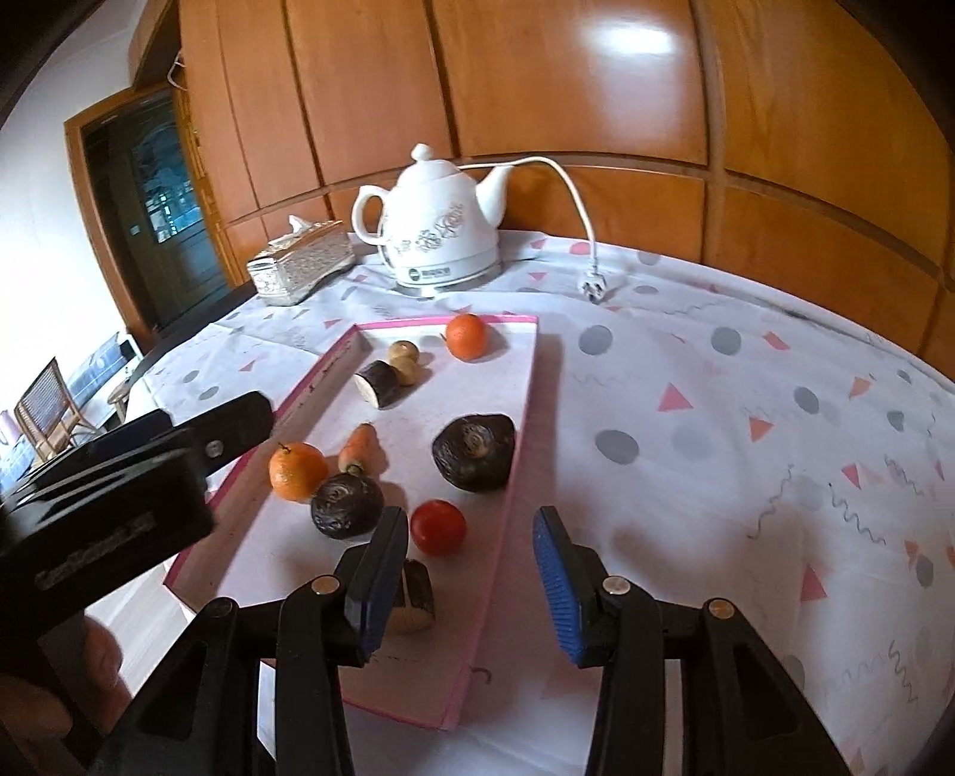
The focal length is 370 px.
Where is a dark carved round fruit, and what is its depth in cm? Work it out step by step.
Pixel: (472, 453)
Opposite edges: (432, 453), (513, 453)
Size in pixels = 513 - 432 = 81 px
True size ≈ 4.5 cm
Distance from the camera = focal length · true size / size in pixels = 370 · 4.5 / 81 = 20.6 cm
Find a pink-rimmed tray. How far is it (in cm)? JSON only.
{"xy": [267, 548], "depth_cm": 19.7}
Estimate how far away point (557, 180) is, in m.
0.420
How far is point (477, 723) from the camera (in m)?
0.118
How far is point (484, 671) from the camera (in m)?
0.136
